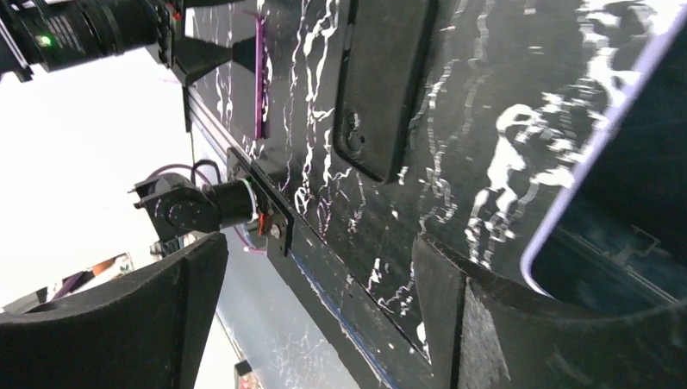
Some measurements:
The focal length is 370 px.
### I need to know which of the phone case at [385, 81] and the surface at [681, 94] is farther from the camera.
The phone case at [385, 81].

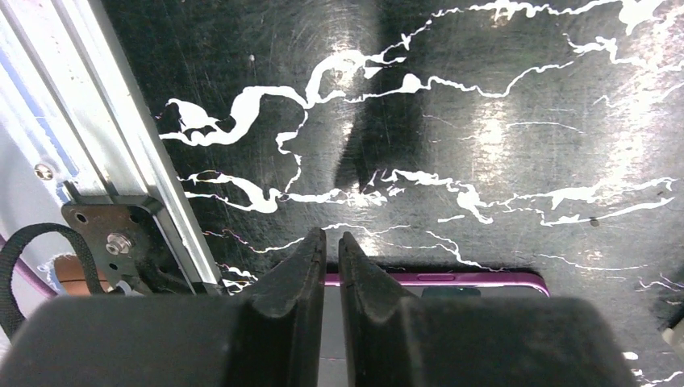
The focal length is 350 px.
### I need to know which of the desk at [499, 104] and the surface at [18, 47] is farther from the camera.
The surface at [18, 47].

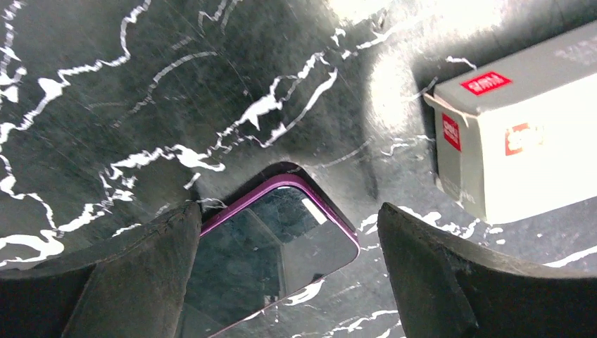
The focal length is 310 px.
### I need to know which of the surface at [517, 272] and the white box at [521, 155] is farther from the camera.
The white box at [521, 155].

